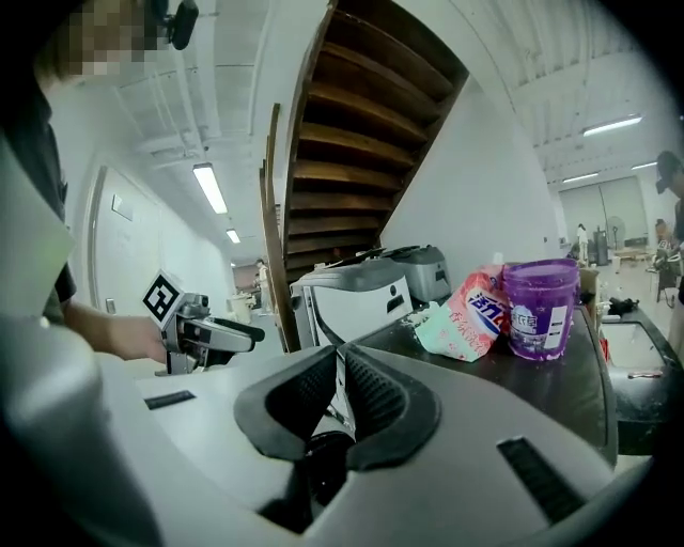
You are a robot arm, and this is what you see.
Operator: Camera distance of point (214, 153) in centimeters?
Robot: 125.4
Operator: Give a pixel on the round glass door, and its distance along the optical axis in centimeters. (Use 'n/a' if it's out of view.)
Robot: n/a
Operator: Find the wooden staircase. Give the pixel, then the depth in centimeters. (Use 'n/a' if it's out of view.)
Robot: (353, 129), 100.7 cm
